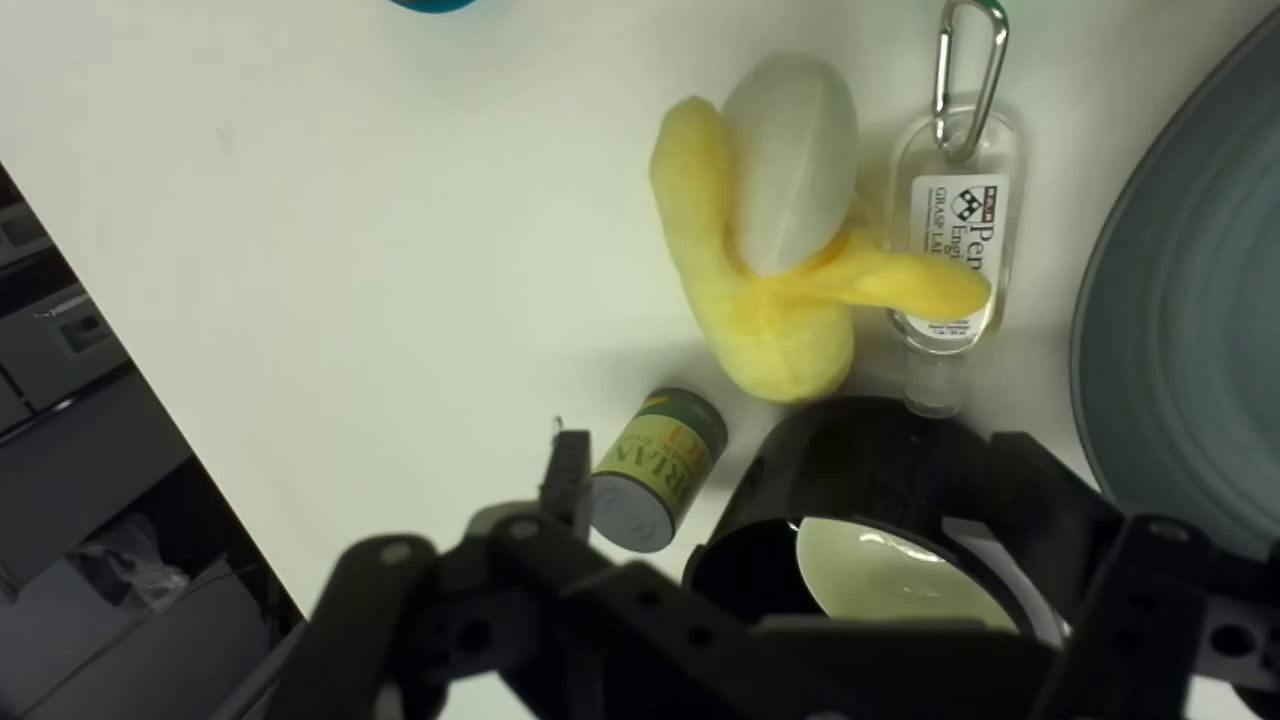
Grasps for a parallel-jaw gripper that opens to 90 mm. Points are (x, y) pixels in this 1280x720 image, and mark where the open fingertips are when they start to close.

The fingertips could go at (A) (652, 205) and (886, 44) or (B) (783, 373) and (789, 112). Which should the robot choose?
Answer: A

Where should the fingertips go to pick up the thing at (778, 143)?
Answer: [[685, 312], [917, 186]]

